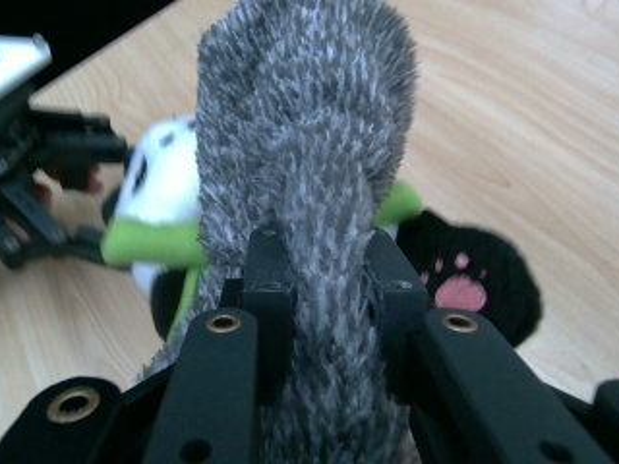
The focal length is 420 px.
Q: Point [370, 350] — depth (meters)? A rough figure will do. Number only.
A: 0.08
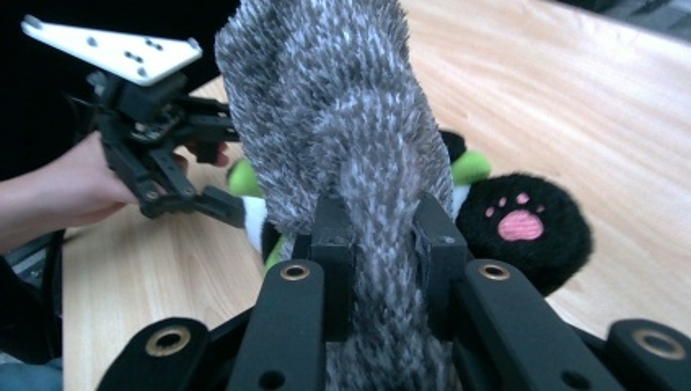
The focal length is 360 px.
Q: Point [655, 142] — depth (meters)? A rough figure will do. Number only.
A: 0.27
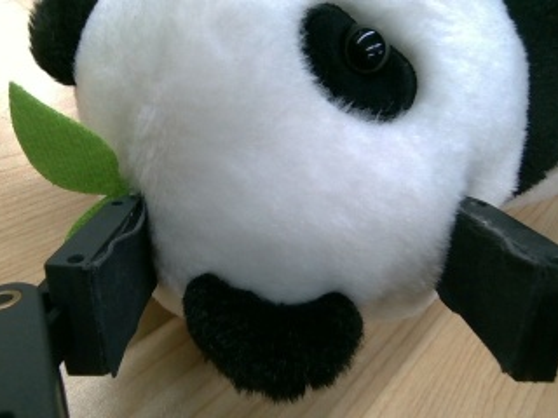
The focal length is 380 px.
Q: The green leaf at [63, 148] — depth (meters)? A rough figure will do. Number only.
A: 0.09
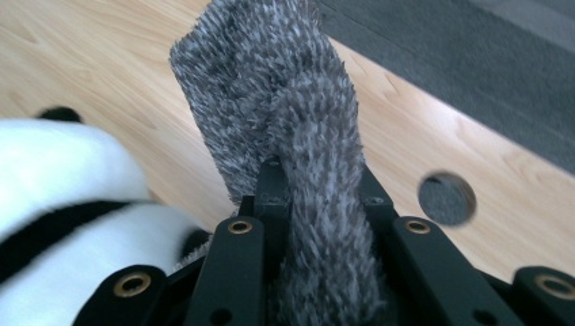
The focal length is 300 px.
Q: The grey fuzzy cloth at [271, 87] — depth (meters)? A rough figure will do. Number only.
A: 0.11
